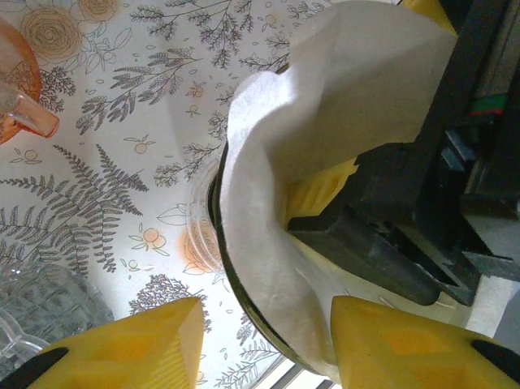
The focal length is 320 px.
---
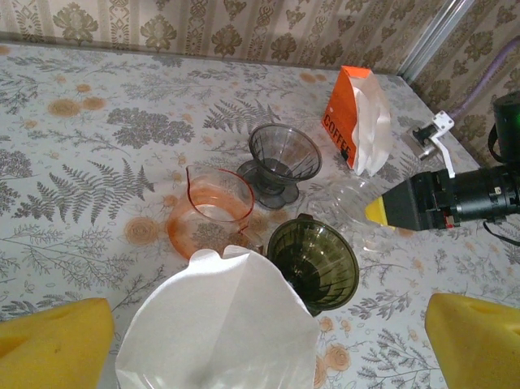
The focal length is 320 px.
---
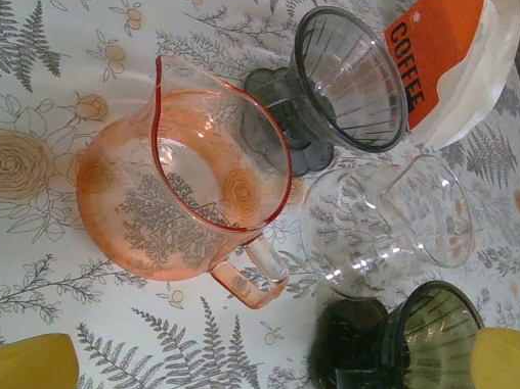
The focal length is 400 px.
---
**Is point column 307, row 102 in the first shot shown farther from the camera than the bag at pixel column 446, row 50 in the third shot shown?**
no

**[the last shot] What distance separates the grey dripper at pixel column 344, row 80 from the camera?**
31.1 cm

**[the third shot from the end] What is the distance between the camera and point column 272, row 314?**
8.8 cm

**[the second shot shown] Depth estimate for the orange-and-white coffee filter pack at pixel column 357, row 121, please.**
52.3 cm

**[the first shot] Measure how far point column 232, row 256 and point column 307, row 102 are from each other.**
4.7 cm

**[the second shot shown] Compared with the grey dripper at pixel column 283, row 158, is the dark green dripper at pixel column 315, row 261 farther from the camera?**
no

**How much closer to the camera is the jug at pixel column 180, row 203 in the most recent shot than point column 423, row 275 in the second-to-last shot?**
31.7 cm

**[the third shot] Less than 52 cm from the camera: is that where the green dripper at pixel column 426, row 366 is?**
yes

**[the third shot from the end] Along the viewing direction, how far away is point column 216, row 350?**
24.6 cm

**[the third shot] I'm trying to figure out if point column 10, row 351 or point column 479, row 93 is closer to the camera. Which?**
point column 10, row 351

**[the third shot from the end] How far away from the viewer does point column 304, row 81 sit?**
8.4 cm

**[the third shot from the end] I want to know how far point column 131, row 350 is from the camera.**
7.3 cm

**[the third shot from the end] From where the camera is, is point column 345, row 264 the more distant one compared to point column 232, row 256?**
yes

